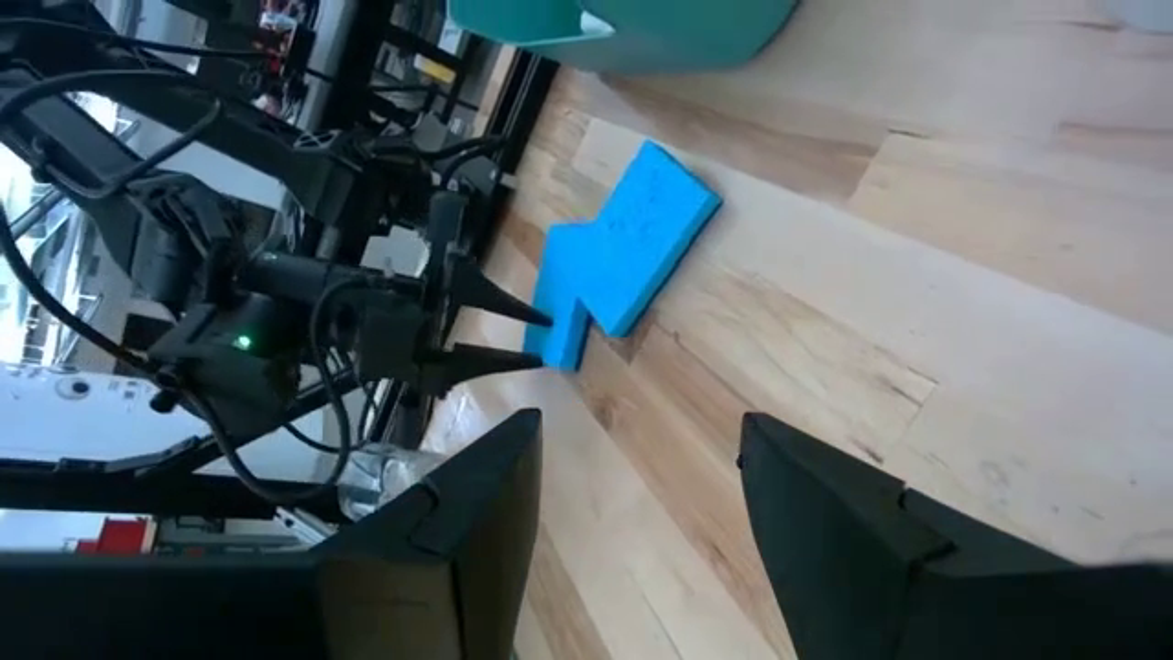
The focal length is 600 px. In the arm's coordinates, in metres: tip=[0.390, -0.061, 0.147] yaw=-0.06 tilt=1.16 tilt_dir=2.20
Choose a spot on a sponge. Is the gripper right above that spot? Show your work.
Sponge: pixel (613, 257)
Where the gripper would land: (1018, 508)
Error right in the image ~ -0.174 m
Error up in the image ~ 0.171 m
Image right, in the arm's axes = (cos(yaw), sin(yaw)) = (cos(-0.06), sin(-0.06)) = (0.998, -0.060)
Image up, in the arm's axes = (-sin(yaw), cos(yaw)) = (0.060, 0.998)
Move = error right * image right + error up * image up = -0.174 * (0.998, -0.060) + 0.171 * (0.060, 0.998) = (-0.163, 0.181) m
Goal = tip + move = (0.390, -0.061) + (-0.163, 0.181) = (0.227, 0.120) m
Distance to move = sqrt((-0.163)**2 + 0.181**2) = 0.244 m
Lined up (within 0.02 m)? 0.244 >= 0.02, so no
